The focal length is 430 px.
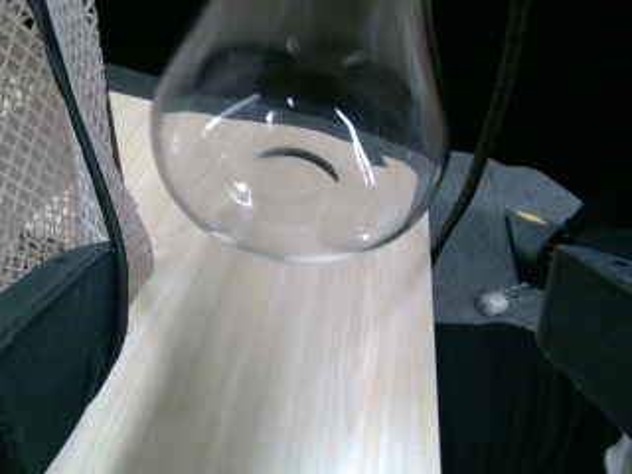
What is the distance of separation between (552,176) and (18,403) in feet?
5.337

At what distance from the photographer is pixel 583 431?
1.348ft

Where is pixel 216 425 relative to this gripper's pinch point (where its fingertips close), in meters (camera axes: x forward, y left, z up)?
(0.176, 0.072, -0.122)

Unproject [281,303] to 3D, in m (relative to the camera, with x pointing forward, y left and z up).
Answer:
(0.370, 0.030, -0.057)

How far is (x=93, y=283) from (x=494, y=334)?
0.494m

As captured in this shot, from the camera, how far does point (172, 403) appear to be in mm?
293

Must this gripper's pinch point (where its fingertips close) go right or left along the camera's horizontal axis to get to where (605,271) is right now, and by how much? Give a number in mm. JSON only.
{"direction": "right", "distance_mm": 46}

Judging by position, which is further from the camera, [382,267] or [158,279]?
[382,267]

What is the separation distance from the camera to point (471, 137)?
4.525 ft

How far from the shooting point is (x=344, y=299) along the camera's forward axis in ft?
1.264

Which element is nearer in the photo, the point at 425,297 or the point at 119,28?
the point at 425,297

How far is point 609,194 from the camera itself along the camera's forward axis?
3.738 feet

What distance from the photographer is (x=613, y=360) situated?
7.4 centimetres

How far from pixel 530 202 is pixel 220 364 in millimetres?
1639

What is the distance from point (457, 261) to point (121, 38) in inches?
48.89

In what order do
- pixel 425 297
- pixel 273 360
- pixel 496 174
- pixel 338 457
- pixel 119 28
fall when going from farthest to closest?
pixel 496 174, pixel 119 28, pixel 425 297, pixel 273 360, pixel 338 457

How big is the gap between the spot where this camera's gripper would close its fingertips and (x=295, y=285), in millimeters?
275

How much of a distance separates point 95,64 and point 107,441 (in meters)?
0.229

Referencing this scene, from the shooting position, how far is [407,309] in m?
0.392

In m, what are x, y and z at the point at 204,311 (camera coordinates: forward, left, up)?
(0.349, 0.092, -0.061)

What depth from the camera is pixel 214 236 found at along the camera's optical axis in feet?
1.323

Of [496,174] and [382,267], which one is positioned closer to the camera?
[382,267]

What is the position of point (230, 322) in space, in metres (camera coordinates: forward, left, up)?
(0.346, 0.070, -0.070)

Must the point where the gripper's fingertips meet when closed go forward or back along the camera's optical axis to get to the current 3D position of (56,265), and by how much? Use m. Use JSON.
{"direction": "back", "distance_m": 0.039}

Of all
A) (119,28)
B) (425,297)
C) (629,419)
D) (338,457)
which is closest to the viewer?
(629,419)

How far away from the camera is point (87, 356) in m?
0.076
